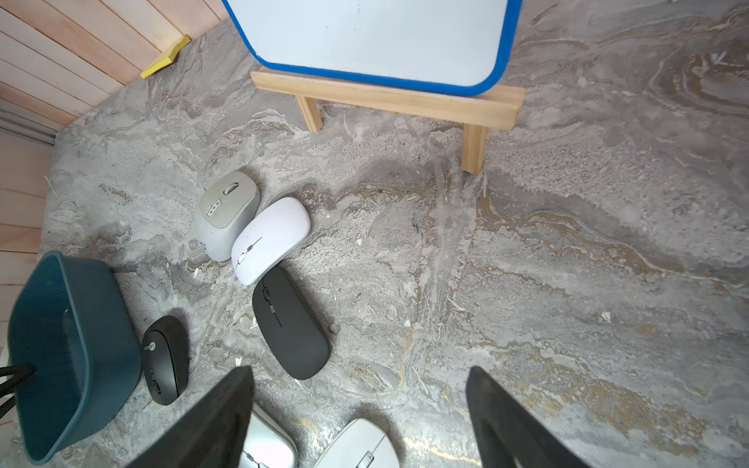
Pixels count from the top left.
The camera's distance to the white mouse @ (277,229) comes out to 29 centimeters.
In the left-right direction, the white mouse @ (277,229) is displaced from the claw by 9 centimeters left.
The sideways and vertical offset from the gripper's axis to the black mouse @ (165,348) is 25 centimeters left and 18 centimeters down.
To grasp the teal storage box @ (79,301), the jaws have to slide left.
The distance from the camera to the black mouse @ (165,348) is 33 centimeters.
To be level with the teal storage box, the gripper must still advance 20 centimeters.
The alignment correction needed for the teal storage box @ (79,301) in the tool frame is 37 centimeters left and 14 centimeters down.
